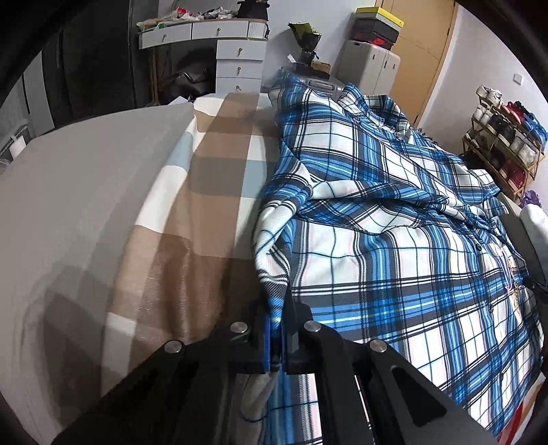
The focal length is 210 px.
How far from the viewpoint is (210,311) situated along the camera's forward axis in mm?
109

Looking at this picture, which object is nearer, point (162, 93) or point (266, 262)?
point (266, 262)

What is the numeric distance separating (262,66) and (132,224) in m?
1.426

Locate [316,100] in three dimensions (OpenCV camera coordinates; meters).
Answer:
(0.044, -0.150, 0.202)

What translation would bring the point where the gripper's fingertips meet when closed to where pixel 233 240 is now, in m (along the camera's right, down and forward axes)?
(-0.030, -0.031, 0.014)

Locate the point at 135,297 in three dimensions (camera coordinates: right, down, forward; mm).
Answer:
(-79, 35, 95)

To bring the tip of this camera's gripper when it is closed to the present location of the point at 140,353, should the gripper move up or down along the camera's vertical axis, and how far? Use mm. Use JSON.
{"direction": "down", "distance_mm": 28}

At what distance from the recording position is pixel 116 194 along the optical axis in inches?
4.20

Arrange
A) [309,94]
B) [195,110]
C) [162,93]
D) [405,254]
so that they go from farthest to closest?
[162,93] > [195,110] > [309,94] > [405,254]

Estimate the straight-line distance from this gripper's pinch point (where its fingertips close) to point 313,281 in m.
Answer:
0.026

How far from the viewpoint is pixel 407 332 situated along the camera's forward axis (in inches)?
4.81

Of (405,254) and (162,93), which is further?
(162,93)

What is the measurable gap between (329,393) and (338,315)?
0.086 metres

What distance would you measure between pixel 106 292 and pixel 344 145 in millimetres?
211

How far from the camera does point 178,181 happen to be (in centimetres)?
14.4

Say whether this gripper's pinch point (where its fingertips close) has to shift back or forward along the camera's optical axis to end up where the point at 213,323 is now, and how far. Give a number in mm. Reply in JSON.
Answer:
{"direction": "back", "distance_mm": 25}

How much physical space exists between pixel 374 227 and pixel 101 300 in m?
0.208

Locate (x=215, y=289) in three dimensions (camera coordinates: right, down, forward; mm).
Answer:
(-36, 32, 119)

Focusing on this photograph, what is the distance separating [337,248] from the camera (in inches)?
6.10

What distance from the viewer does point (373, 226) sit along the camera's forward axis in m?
0.173

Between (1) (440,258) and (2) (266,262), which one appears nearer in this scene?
(2) (266,262)

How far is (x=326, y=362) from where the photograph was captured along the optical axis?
0.194 ft

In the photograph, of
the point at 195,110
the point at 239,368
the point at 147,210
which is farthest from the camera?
the point at 195,110

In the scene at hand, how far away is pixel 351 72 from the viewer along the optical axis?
115.5 centimetres

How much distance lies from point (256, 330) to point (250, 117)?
0.958ft

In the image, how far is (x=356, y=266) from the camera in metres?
0.149

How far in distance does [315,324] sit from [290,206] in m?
0.084
